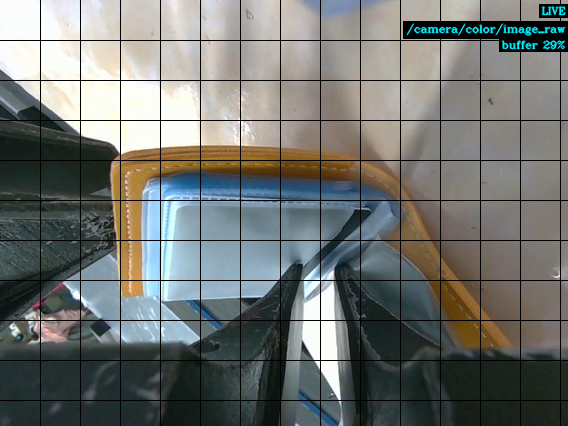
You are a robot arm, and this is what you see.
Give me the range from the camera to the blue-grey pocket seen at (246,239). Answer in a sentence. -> In camera coordinates, the blue-grey pocket seen at (246,239) has a depth of 11.8 centimetres.
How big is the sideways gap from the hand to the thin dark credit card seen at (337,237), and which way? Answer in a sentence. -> In the left-right direction, the thin dark credit card seen at (337,237) is displaced from the claw by 0.7 centimetres to the right.
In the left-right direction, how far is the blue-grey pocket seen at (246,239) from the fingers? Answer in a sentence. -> For the fingers to line up with the blue-grey pocket seen at (246,239), the hand should shift 2.2 centimetres to the left.
